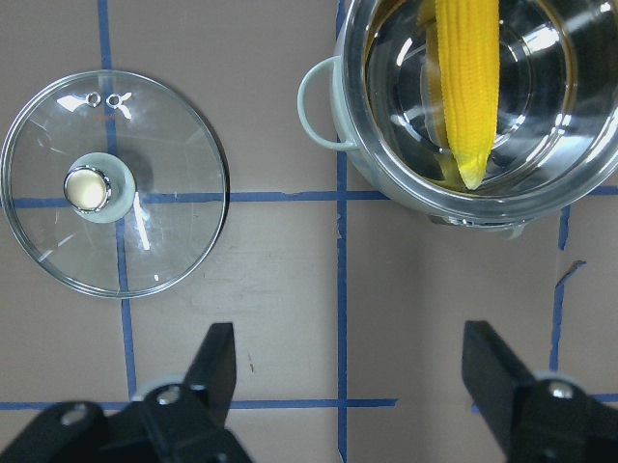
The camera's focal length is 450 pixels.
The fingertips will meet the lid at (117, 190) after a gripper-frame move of 20.7 cm to the left, 1.9 cm up and 27.4 cm forward.
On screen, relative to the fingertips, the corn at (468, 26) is higher.
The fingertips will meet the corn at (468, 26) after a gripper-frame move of 10.6 cm to the right, 15.7 cm up and 24.6 cm forward.
